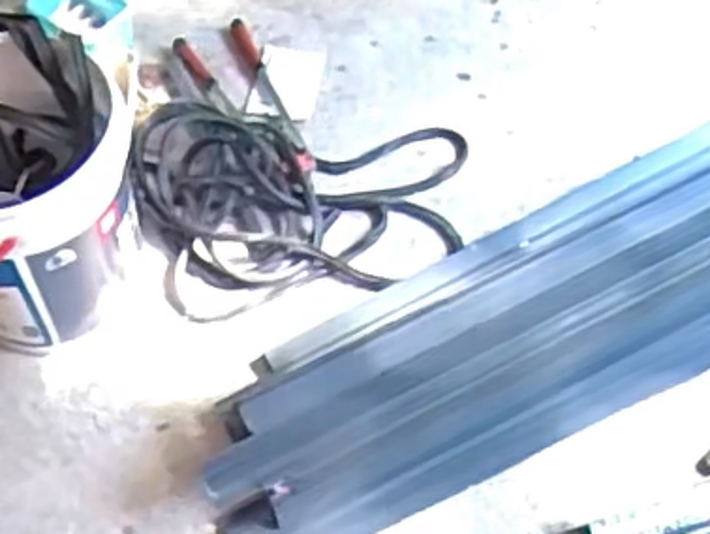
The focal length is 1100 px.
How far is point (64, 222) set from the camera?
1.341 m

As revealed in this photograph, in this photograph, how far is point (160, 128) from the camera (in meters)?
1.783

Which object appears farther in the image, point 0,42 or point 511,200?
point 511,200

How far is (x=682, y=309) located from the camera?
5.201 feet

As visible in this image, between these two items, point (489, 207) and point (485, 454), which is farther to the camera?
point (489, 207)

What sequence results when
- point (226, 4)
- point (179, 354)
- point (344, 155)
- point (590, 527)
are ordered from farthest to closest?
point (226, 4)
point (344, 155)
point (179, 354)
point (590, 527)

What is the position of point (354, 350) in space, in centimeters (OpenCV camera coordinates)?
(-0.2, 11.2, 149.7)

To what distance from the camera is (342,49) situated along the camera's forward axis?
1944mm

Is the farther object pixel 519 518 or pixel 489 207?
pixel 489 207

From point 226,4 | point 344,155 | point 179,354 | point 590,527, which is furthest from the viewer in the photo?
point 226,4

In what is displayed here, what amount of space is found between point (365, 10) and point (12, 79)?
2.387 ft

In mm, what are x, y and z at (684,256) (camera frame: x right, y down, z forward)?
(463, -16, 1575)

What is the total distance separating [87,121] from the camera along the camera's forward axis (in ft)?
4.857

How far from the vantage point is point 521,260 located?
1.620 meters

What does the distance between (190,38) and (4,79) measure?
1.631ft

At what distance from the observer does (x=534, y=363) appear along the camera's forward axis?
1511mm

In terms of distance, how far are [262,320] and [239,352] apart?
65 millimetres

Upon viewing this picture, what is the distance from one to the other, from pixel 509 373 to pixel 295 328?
0.338m

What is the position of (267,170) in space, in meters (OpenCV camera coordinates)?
(-0.137, -0.152, 1.717)

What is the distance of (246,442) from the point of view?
1.395m

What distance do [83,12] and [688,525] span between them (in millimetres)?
1273

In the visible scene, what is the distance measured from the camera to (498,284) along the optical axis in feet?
5.123

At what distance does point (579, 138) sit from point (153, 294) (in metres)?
0.751
